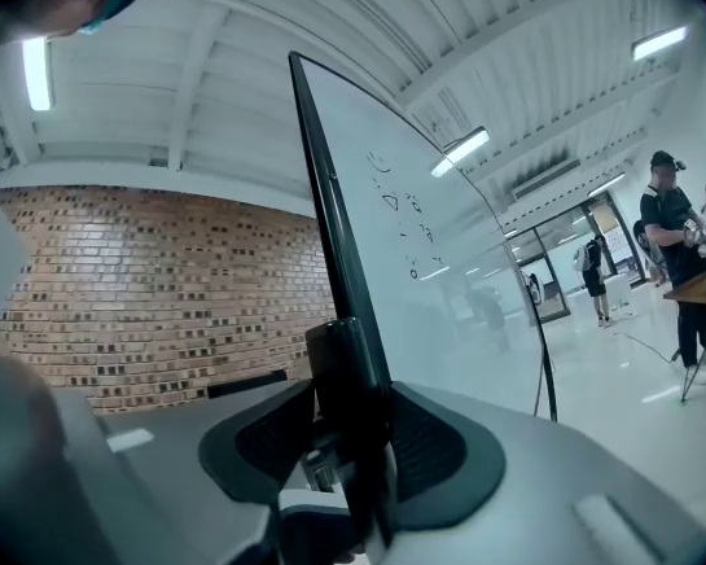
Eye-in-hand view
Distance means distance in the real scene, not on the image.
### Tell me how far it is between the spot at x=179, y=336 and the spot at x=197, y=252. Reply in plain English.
Between the spot at x=179, y=336 and the spot at x=197, y=252, the distance is 19.5 in.

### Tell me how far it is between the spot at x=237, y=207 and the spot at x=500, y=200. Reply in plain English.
Between the spot at x=237, y=207 and the spot at x=500, y=200, the distance is 143.4 in.

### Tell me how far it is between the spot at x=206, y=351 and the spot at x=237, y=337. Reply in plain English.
Between the spot at x=206, y=351 and the spot at x=237, y=337, the distance is 7.3 in.

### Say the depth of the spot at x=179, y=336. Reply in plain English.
The camera depth at the spot at x=179, y=336 is 30.9 in.

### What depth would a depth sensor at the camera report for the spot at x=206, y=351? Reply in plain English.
In this image, the depth of the spot at x=206, y=351 is roughly 33.3 in.

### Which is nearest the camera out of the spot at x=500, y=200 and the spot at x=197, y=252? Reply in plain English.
Out of the spot at x=500, y=200 and the spot at x=197, y=252, closest to the camera is the spot at x=197, y=252.

